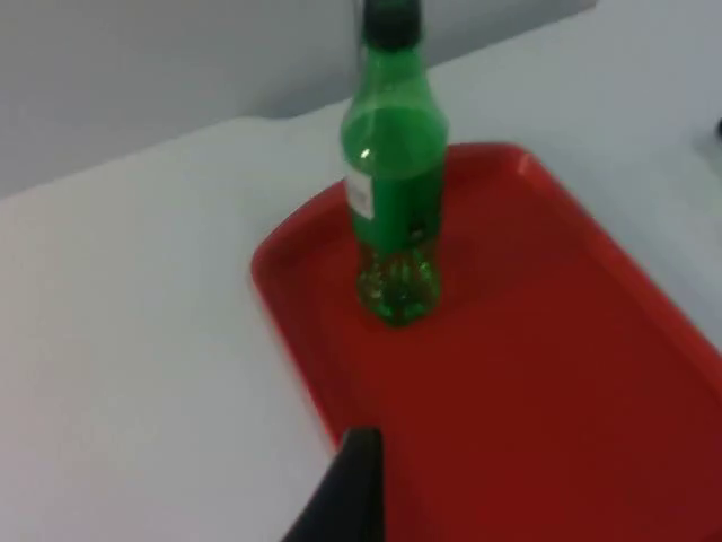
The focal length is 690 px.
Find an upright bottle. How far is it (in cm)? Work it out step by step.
Position in the image: (393, 192)
Edge pixels: (345, 162), (445, 162)
Apparent size = 445 - 345 = 100 px
True size ≈ 5.6 cm
Distance from the camera = focal length · true size / apparent size = 690 · 5.6 / 100 = 38.6 cm
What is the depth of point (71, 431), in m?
0.478
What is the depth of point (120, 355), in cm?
51.3
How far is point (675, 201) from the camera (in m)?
0.571
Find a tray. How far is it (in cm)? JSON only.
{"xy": [565, 396], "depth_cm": 47.1}
